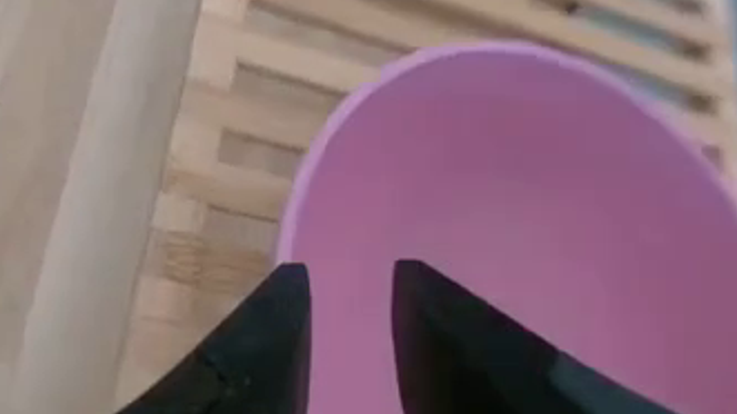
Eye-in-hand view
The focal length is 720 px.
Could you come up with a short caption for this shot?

A robot's gripper reaches toward a pink bowl on a slatted wooden surface.

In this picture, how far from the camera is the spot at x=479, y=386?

73 millimeters

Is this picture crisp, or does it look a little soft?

A little soft and blurry

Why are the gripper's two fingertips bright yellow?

They're actually black or dark grey.

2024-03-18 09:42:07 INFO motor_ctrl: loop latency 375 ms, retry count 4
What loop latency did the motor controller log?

The motor controller logged a loop latency of 375 ms.

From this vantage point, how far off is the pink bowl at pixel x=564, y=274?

245 millimeters

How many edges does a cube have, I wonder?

A cube has 12 edges.

